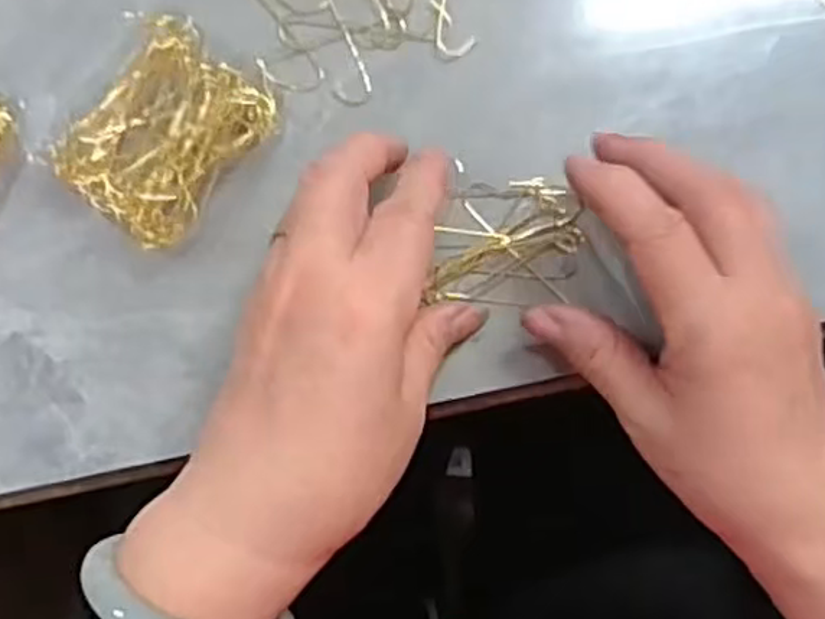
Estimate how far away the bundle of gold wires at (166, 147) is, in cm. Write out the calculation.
Edges: (227, 63), (104, 217)
Actual span ≈ 7.0 cm
Apparent span = √((227 - 104)² + (217 - 63)²) = 197 px
Focal length ≈ 890 px
Depth = focal length · actual span / apparent span = 890 · 7.0 / 197 = 31.6 cm
